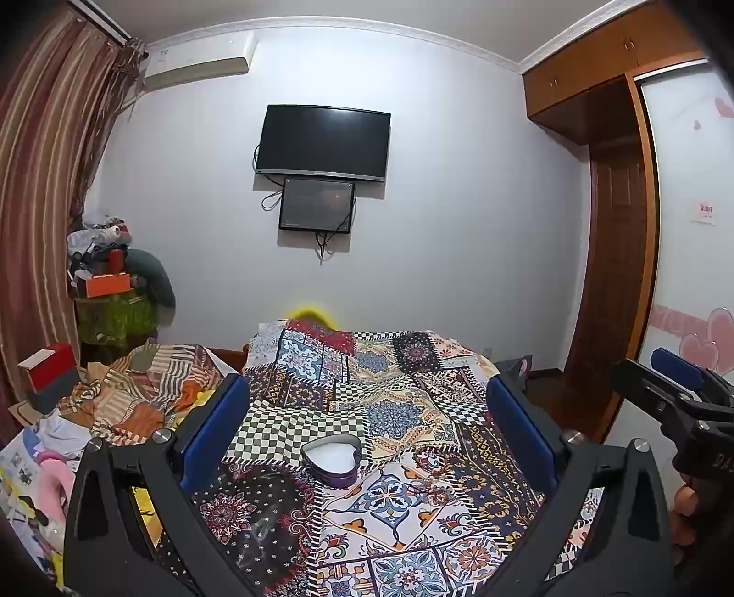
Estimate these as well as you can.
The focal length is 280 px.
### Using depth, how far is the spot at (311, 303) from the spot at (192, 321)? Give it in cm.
78.8 cm

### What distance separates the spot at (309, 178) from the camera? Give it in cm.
141.5 cm

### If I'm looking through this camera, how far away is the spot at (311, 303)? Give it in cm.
161.9 cm

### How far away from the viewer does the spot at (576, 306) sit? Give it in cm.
186.2 cm

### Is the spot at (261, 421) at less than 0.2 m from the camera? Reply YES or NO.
NO

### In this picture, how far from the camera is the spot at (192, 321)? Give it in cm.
152.9 cm

